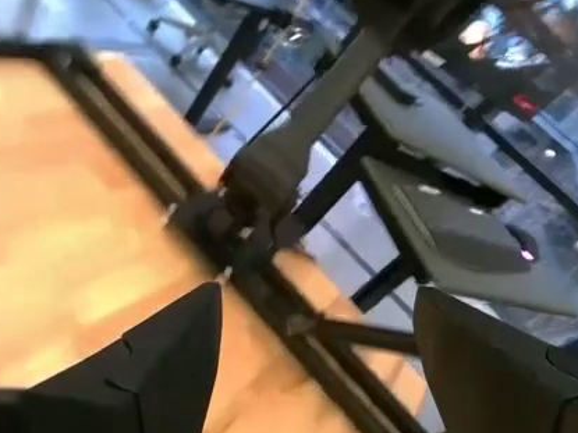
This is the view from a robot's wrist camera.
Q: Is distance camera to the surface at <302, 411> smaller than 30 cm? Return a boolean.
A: false
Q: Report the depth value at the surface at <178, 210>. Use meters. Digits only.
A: 0.560
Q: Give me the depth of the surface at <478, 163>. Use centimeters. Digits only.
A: 118.8
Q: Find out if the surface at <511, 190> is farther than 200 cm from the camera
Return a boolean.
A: false
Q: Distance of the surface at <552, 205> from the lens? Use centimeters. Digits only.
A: 234.8
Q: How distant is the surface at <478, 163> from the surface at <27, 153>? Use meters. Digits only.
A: 1.050
